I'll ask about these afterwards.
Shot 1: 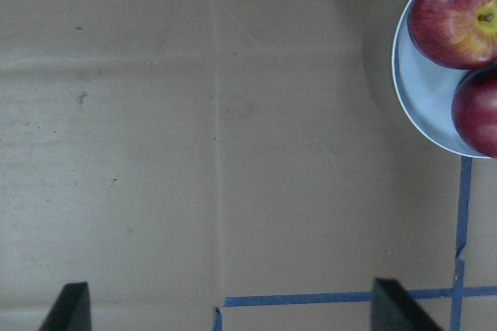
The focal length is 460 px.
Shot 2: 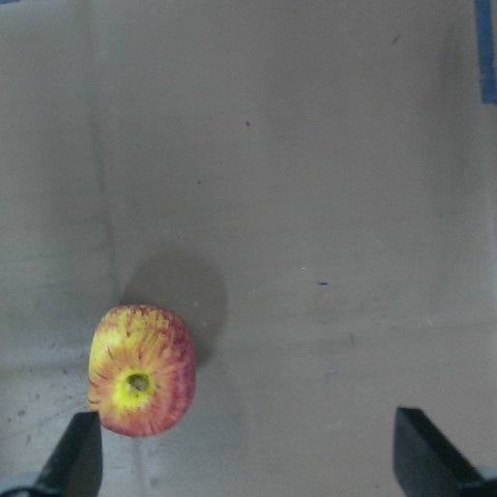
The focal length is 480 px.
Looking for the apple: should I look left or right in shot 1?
right
